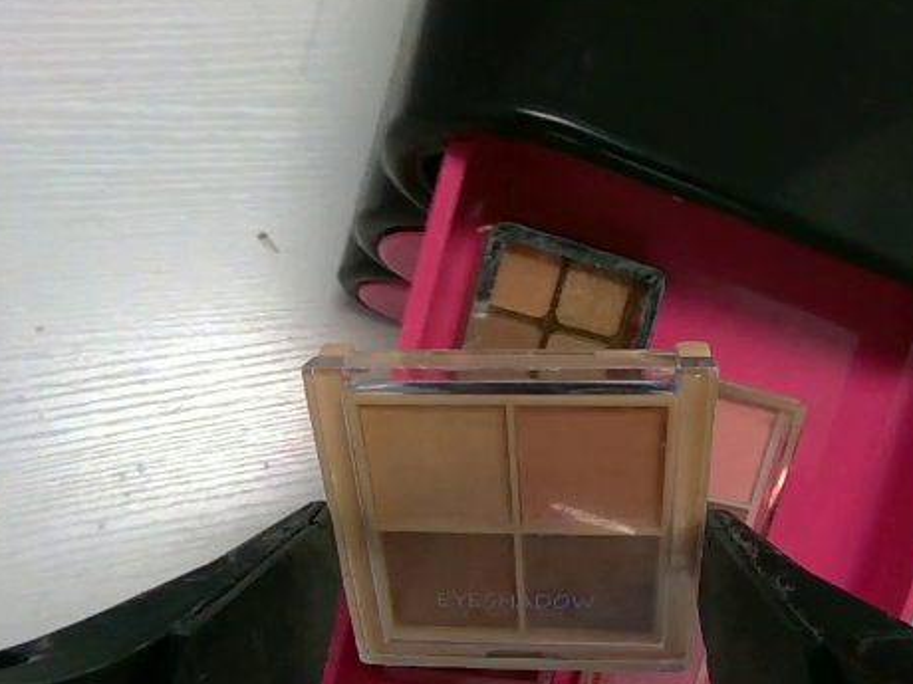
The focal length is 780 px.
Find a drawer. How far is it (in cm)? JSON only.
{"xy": [860, 411], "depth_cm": 24.9}
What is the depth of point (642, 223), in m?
0.200
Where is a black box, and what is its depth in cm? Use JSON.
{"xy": [761, 115], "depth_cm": 17.7}
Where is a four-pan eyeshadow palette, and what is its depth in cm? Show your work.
Position in the image: (513, 530)
Opposite edges: (335, 512), (704, 509)
Size in the image = √((704 − 335)² + (512 − 509)²) = 369 px
Actual size ≈ 6.4 cm
Depth = focal length × actual size / size in the image = 780 × 6.4 / 369 = 13.5 cm
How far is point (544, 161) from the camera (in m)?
0.177
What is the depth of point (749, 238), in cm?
20.2
